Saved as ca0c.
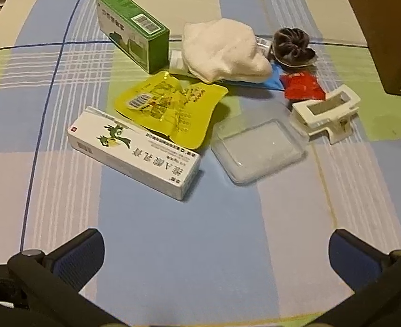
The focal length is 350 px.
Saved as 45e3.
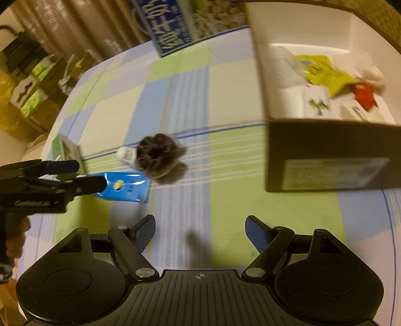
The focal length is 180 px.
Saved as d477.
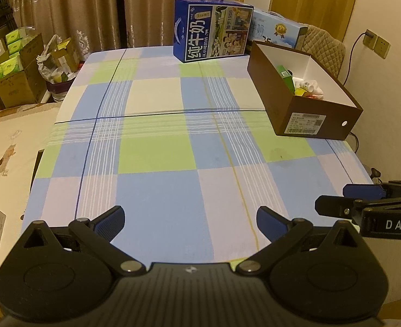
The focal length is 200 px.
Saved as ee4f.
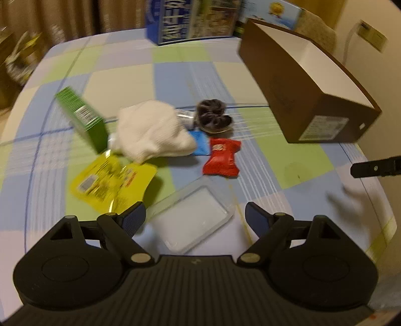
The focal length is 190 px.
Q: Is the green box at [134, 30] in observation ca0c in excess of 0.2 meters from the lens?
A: yes
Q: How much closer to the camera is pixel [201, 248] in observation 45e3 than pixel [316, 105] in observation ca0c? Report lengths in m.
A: 0.173 meters
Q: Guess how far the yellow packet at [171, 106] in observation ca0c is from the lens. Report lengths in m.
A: about 0.355 meters
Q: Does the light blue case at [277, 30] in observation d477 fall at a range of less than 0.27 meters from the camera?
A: no
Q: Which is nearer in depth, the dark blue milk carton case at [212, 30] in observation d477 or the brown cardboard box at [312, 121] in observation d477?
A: the brown cardboard box
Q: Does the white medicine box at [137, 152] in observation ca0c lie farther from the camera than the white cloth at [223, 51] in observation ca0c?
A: no
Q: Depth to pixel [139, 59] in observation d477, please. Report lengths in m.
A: about 0.652 meters
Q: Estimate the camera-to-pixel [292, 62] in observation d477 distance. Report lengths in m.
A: about 0.639 meters
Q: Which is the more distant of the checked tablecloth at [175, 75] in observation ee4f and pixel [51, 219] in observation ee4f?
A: the checked tablecloth at [175, 75] in observation ee4f
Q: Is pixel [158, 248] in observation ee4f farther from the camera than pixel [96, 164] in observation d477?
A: no
